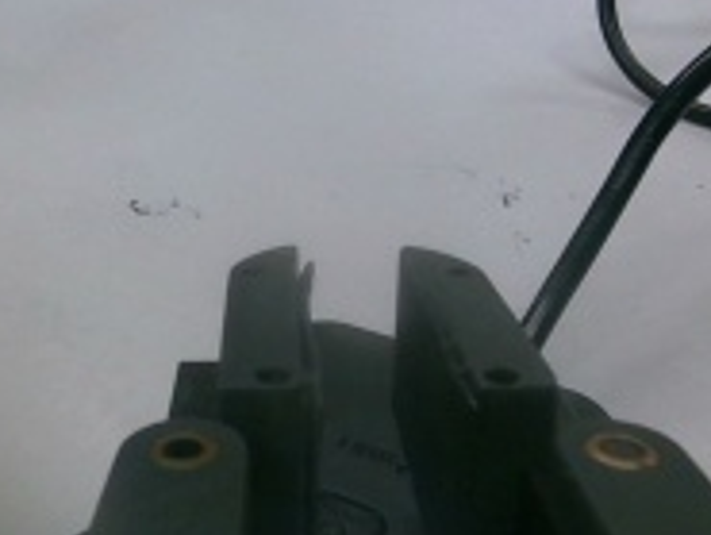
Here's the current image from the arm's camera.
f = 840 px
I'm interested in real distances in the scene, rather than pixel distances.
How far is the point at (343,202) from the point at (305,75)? 11.1 centimeters
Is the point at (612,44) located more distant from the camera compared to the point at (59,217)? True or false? True
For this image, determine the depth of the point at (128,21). 45.7 centimeters
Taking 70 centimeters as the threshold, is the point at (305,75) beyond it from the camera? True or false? False
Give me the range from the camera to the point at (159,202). 30.0 centimeters
